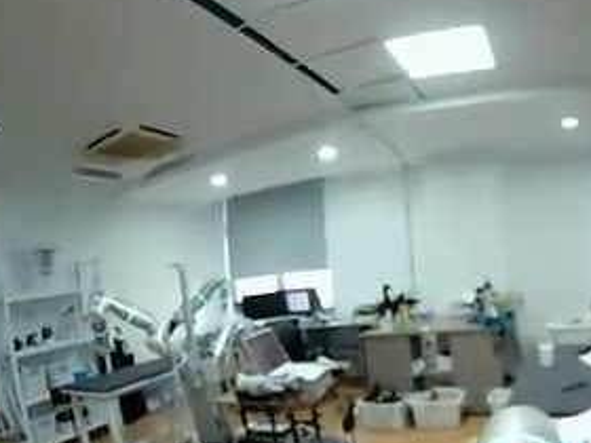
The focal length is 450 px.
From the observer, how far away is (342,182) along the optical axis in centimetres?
553.9

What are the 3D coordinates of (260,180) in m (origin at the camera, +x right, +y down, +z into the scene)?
(-0.449, -0.512, 5.574)

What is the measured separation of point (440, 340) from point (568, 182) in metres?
2.38

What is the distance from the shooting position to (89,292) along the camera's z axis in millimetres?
4481

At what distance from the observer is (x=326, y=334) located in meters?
5.01

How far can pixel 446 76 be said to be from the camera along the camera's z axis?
3.04 m

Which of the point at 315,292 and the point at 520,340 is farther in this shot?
the point at 315,292

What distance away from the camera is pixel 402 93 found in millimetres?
3368

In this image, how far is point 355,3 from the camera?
2150 mm

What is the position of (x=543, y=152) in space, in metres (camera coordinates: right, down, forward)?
(2.628, -0.864, 4.382)

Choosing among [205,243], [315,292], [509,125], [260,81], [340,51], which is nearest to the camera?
[340,51]

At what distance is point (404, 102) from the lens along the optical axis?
346.1cm

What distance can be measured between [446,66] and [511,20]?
642 mm

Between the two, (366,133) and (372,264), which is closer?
(366,133)

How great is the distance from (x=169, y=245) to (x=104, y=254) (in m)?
1.06

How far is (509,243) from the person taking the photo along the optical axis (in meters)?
4.43

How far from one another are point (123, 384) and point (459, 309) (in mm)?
3047

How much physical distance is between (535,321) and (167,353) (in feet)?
12.19

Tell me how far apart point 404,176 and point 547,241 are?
181.0 cm

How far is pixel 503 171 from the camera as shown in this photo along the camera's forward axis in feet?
14.99

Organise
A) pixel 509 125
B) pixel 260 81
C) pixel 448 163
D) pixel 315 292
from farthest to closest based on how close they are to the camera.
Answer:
pixel 315 292
pixel 448 163
pixel 509 125
pixel 260 81

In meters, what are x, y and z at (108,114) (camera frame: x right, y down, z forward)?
(-1.476, -0.853, 3.167)

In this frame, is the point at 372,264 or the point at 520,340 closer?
the point at 520,340
